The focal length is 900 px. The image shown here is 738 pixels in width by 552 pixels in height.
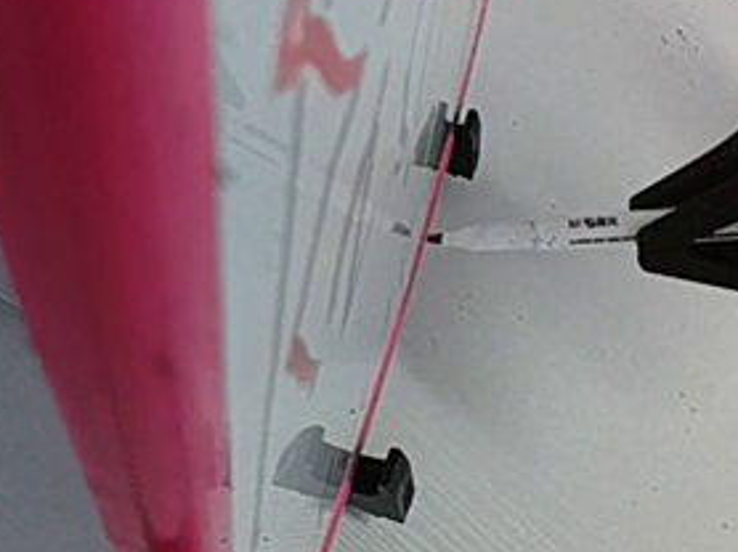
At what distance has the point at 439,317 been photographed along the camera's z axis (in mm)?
351

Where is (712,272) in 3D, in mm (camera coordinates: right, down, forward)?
(105, 1, 263)

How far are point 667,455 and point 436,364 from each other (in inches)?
4.94

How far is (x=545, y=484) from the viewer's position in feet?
1.121

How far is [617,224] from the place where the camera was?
0.878 feet

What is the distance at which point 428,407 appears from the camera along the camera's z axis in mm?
329

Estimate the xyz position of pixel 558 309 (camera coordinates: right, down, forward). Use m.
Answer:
(0.082, 0.015, 0.388)

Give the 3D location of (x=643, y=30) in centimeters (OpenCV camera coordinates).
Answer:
(17.8, -15.0, 54.3)

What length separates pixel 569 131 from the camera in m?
0.449

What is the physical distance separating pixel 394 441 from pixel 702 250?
12.3cm

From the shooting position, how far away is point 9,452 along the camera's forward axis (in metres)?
0.244

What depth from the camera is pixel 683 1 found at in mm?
595

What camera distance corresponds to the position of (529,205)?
40.8 cm

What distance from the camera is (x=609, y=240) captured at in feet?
0.885
